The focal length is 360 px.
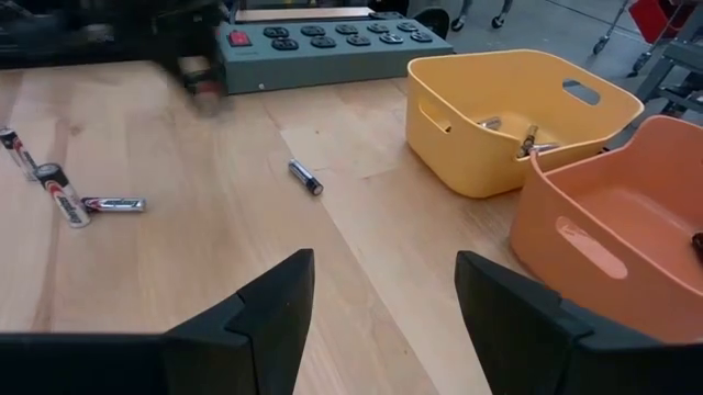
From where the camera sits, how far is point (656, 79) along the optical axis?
7.084 ft

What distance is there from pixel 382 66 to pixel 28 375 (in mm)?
481

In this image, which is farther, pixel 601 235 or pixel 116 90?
pixel 116 90

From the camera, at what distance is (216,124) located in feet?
1.20

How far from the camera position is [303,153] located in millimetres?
344

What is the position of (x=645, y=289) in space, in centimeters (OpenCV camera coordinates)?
(15.2, 4.7, 18.4)

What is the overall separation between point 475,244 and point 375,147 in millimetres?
142

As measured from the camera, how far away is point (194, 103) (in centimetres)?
38.8

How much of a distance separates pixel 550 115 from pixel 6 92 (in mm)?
585

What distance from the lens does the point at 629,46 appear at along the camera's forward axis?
336.9 centimetres

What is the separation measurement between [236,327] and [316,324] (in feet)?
0.55

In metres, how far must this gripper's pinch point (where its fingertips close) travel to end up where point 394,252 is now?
0.16

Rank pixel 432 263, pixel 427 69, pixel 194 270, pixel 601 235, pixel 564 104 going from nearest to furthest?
1. pixel 601 235
2. pixel 194 270
3. pixel 432 263
4. pixel 427 69
5. pixel 564 104

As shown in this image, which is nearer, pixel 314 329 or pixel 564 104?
pixel 314 329

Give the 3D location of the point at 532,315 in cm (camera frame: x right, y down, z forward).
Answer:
(3.5, 2.3, 6.9)

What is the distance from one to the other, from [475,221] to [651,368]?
0.26 meters

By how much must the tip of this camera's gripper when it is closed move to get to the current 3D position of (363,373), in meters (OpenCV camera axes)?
(-0.005, 0.080, 0.090)

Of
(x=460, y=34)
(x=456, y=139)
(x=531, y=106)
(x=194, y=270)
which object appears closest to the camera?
(x=194, y=270)

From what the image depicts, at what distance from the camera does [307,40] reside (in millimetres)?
450

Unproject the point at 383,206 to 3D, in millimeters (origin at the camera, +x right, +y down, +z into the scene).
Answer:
(26, 6, 301)

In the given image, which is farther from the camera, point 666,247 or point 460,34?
point 460,34

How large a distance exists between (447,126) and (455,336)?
19.4cm

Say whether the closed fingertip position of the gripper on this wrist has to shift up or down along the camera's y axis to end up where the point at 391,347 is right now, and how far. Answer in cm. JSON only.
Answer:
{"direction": "down", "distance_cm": 7.0}

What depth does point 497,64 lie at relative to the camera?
390mm

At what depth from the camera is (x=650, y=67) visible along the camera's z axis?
2966 millimetres

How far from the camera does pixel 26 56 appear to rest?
1.308 ft

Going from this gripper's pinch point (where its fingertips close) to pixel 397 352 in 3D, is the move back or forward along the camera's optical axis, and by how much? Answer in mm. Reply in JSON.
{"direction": "forward", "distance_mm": 101}
